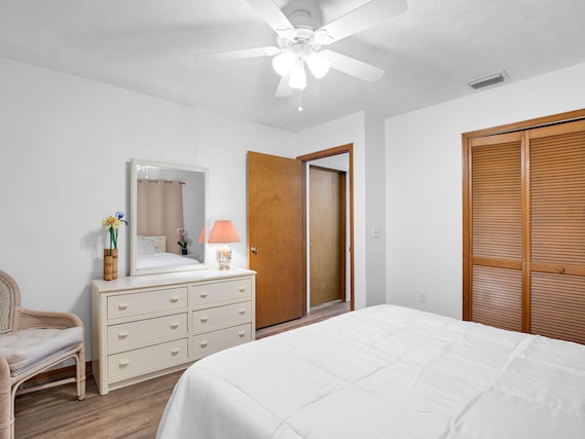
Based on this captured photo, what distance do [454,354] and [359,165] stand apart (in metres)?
2.31

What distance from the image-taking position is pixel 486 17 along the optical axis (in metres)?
1.87

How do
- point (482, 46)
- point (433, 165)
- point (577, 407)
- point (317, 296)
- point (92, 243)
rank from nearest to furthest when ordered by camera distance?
point (577, 407)
point (482, 46)
point (92, 243)
point (433, 165)
point (317, 296)

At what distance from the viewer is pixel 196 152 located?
335 centimetres

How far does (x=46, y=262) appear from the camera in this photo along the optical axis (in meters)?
2.51

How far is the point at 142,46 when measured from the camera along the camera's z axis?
2.18 metres

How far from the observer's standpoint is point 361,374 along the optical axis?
1.30m

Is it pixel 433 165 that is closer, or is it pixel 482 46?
pixel 482 46

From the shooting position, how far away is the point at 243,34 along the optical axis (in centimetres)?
201

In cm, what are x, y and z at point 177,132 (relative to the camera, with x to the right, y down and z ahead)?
(-117, -89, 322)

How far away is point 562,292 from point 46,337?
3.79 meters

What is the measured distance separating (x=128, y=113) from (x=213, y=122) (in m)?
0.86

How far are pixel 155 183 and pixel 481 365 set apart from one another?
9.44 feet

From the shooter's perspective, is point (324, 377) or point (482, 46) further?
point (482, 46)

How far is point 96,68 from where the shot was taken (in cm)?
249

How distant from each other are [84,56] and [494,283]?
3.82m

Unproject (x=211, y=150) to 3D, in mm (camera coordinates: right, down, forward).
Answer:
(-886, -752, 3454)

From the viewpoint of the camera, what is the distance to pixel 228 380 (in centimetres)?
126

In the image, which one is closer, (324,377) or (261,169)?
(324,377)

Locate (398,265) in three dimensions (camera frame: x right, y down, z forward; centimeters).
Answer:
(120, 52, 358)

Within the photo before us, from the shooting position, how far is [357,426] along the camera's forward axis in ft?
3.17

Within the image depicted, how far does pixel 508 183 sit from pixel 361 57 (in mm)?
1711

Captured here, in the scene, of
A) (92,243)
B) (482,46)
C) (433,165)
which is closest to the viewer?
(482,46)
